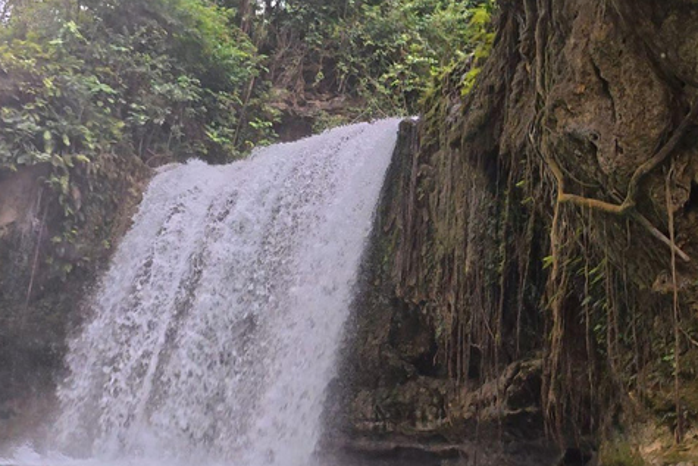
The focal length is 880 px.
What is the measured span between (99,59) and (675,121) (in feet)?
46.3

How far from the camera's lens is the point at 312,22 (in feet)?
74.1

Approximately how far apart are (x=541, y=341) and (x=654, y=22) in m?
4.89

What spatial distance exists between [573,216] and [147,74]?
12.6 metres

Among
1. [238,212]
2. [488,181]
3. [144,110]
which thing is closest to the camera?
[488,181]

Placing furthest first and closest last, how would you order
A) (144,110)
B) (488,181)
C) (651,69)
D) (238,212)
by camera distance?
(144,110), (238,212), (488,181), (651,69)

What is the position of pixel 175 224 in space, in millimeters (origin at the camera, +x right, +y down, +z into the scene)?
(-3152, -147, 16501)

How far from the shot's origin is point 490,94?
1021cm

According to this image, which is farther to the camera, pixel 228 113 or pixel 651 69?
pixel 228 113

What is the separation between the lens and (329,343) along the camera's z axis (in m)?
13.5

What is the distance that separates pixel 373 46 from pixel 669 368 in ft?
49.3

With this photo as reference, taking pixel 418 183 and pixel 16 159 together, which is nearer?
pixel 418 183

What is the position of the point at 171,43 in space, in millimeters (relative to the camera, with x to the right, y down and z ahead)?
(-3892, -4161, 20183)

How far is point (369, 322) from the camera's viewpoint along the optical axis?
1354 centimetres

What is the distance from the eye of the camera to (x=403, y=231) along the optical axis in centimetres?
1304

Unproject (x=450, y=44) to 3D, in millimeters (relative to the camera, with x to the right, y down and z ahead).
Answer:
(1968, -3620, 17179)

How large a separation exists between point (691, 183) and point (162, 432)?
9259 millimetres

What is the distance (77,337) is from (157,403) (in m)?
2.84

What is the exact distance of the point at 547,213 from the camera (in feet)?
31.7

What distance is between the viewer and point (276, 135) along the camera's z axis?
68.8 feet

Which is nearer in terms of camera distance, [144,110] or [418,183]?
[418,183]

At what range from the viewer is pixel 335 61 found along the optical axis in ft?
73.6

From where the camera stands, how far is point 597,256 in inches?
369
